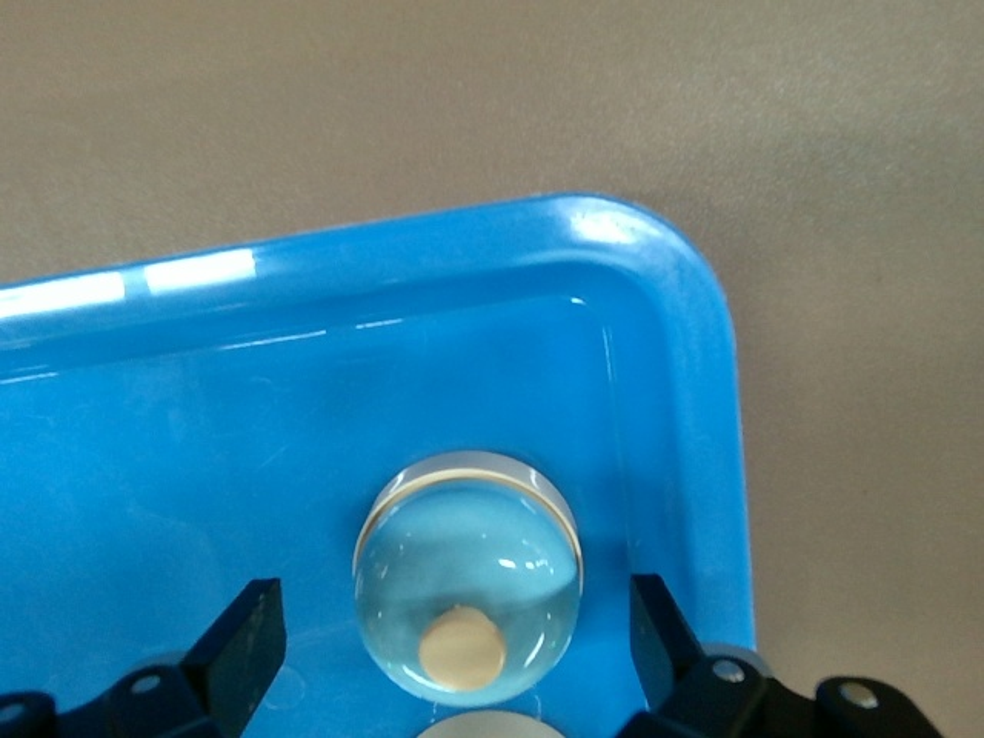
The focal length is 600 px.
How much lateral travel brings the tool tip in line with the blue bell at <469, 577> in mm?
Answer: 5 mm to the right
